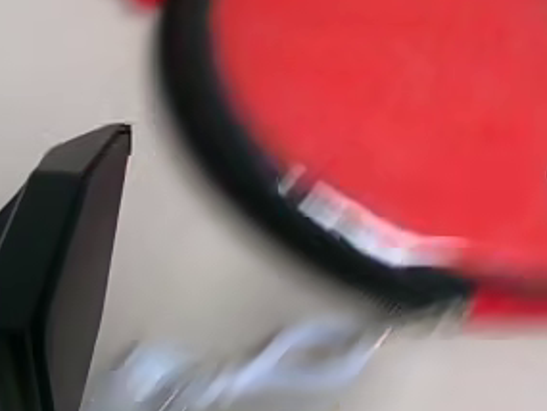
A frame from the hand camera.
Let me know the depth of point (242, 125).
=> I'd estimate 23.5 centimetres.
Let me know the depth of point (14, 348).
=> I'd estimate 8.0 centimetres.
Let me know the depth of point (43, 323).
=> I'd estimate 8.2 centimetres.
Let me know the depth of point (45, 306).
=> I'd estimate 8.3 centimetres.
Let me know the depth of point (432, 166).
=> I'd estimate 23.9 centimetres.
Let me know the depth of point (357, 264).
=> I'd estimate 22.9 centimetres.
